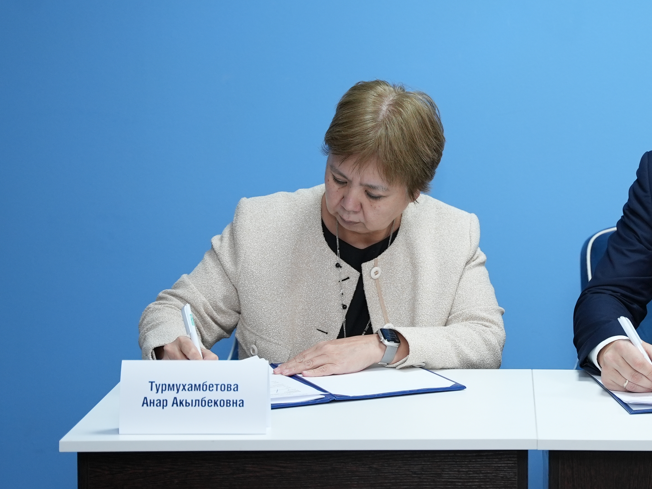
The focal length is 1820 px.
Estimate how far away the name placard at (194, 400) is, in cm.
264.1
